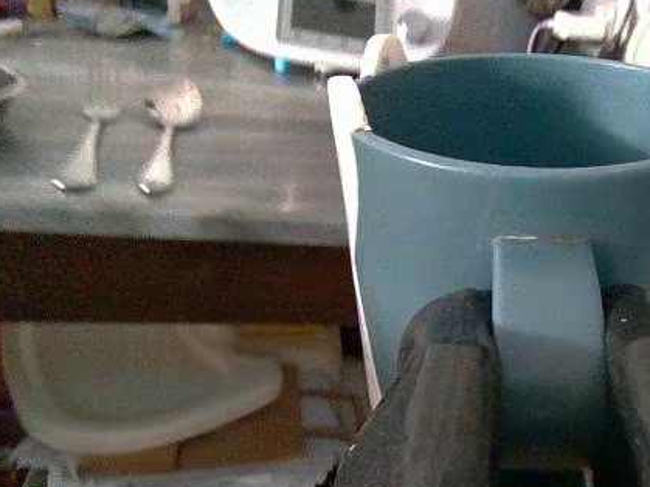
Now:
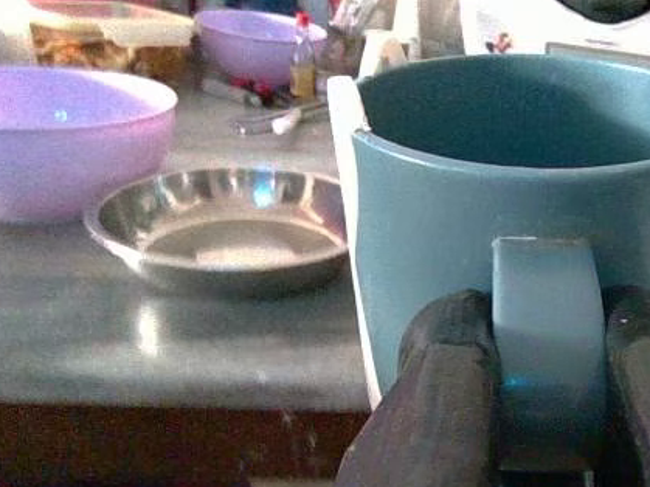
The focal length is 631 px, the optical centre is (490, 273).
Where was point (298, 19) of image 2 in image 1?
out of view
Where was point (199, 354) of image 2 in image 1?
out of view
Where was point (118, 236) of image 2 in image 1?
out of view
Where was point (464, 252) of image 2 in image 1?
moved
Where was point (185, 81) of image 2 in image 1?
out of view
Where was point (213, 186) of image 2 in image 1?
out of view
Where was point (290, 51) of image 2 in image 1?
out of view
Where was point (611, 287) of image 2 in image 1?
on the gripper
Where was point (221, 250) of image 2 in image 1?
out of view
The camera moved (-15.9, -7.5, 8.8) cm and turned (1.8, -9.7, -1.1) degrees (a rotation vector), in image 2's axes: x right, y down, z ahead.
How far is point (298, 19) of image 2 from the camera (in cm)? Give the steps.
Same point in image 1: out of view, so can't triangulate
Estimated depth: about 64.0 cm
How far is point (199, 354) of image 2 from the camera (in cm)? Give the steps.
Same point in image 1: out of view, so can't triangulate
Estimated depth: about 26.8 cm
